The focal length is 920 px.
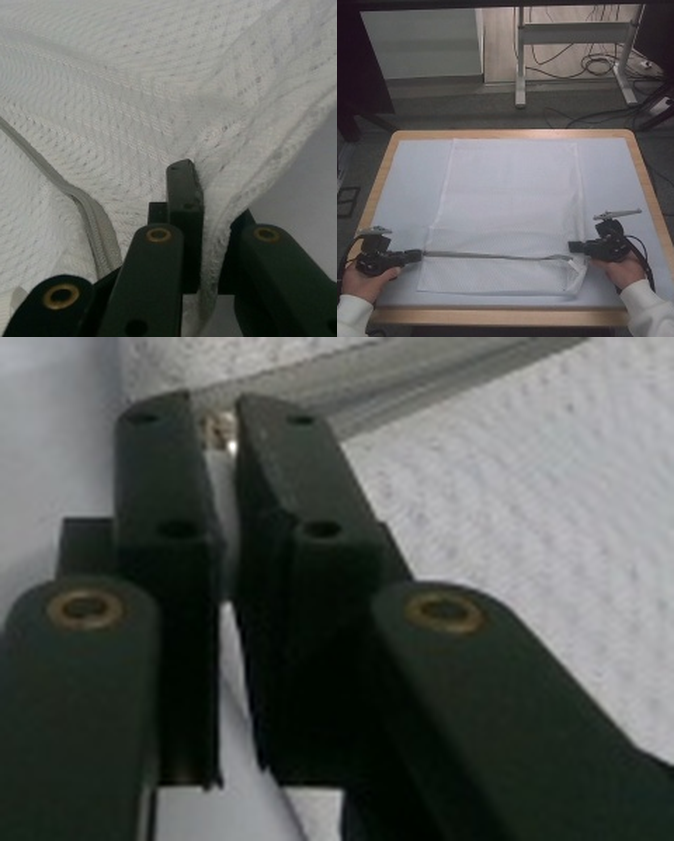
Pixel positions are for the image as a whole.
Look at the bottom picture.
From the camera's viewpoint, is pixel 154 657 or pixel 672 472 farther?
pixel 672 472

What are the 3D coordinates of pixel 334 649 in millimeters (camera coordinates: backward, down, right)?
(-87, 5, -1)

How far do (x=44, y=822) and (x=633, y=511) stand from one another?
0.507 feet

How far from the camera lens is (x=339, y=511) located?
88 millimetres

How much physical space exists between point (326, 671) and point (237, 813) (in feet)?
0.160

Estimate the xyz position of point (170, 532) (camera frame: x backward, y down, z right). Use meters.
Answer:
(-0.086, -0.005, -0.016)

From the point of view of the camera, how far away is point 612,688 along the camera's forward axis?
177 mm

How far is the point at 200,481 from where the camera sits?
0.302 feet

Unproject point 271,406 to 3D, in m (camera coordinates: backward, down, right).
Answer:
(-0.110, -0.022, -0.008)

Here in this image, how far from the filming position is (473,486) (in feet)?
0.535

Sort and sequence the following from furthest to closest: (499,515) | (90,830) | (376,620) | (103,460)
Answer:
(499,515) > (103,460) > (376,620) > (90,830)

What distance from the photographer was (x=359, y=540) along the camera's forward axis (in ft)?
0.277

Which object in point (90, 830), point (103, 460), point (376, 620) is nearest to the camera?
point (90, 830)

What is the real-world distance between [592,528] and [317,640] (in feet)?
0.347

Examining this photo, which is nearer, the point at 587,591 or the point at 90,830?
the point at 90,830

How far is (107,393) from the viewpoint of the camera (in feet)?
0.390

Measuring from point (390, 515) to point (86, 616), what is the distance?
78 millimetres

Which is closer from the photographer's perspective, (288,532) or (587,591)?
(288,532)

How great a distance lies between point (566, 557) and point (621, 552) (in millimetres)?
15

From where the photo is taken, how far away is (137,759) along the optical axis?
6.1 centimetres

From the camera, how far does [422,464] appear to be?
0.512 ft

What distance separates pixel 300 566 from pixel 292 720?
1.5 cm

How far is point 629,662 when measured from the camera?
0.180 meters
